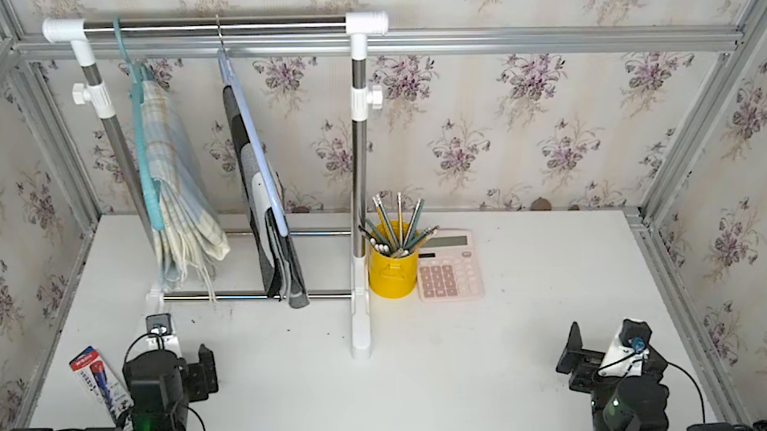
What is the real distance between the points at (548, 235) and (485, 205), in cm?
14.9
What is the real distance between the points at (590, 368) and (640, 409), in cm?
12.8
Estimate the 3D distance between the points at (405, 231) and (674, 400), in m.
0.526
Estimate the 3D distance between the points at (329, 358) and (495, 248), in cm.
41.1
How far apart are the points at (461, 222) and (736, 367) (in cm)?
56.5
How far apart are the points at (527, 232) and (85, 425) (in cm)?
90.1
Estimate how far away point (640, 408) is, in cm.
69.0
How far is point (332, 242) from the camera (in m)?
1.159
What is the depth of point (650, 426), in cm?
67.5
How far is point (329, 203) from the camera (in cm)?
126.6
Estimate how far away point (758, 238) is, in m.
0.989
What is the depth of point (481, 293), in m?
1.094
